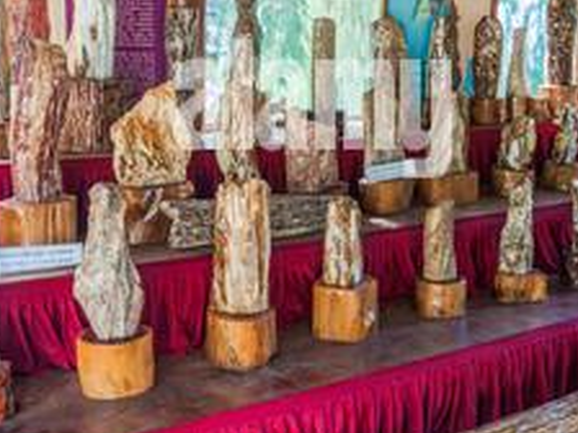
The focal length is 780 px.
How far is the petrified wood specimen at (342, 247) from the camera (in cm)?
229.5
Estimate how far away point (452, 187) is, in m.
3.165
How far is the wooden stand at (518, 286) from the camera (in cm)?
277.1
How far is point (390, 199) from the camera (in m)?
2.963
